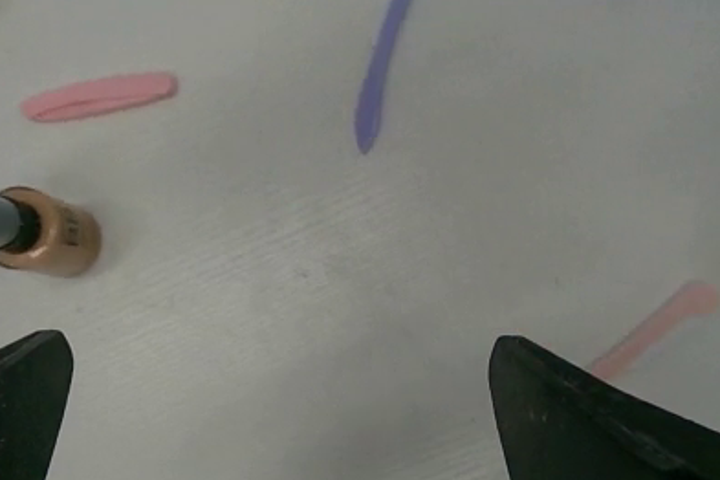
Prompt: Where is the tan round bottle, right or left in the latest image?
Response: Left.

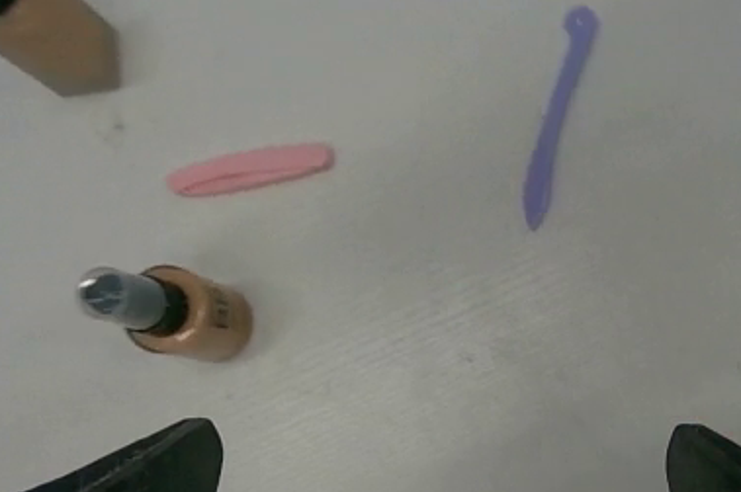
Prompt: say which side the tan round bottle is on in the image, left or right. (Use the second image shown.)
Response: Left.

